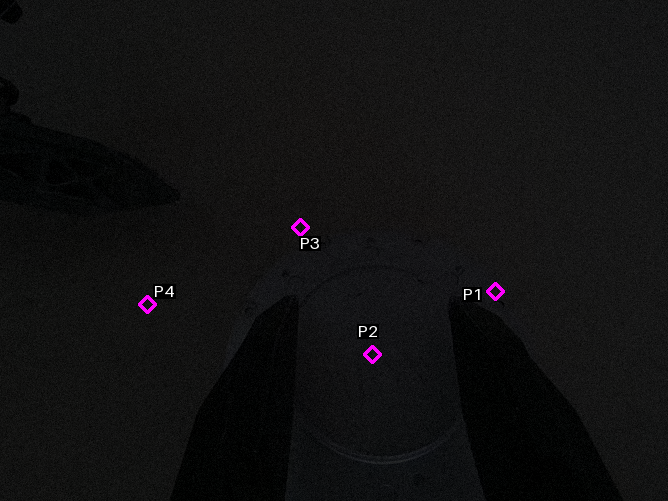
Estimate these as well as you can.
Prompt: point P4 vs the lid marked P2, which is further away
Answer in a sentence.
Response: Of point P4 and the lid marked P2, the camera is farther from point P4.

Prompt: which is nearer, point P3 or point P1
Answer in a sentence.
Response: In the comparison between point P3 and point P1, the closer to the camera is point P1.

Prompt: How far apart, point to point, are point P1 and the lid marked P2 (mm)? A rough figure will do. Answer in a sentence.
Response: The vector from point P1 to the lid marked P2 has a length of 40 mm.

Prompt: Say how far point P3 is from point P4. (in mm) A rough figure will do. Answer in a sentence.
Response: distance from point P3 to point P4 is roughly 68 mm

